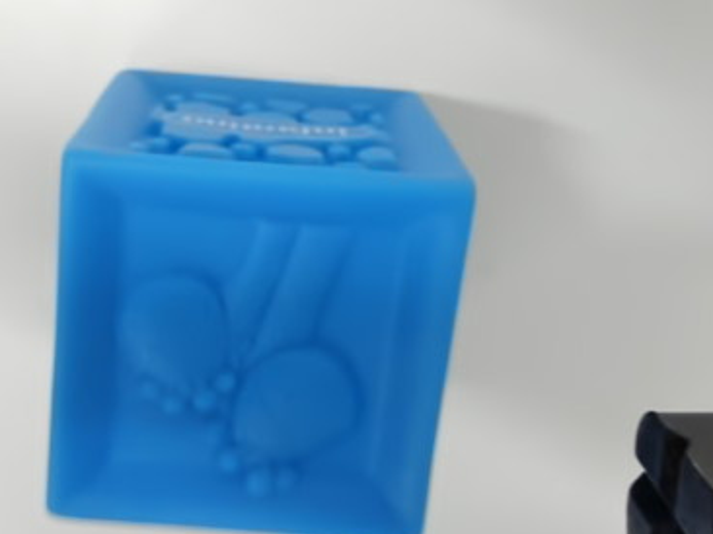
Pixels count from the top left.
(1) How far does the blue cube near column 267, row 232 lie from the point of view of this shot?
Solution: 130 mm
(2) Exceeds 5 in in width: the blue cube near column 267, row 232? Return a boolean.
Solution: false
